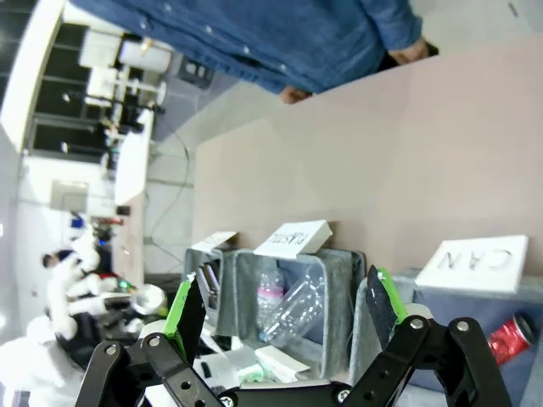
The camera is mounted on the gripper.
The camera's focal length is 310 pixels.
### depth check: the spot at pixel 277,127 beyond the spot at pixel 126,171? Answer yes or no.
no

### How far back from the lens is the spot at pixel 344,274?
48 centimeters

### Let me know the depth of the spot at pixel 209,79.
332 centimeters

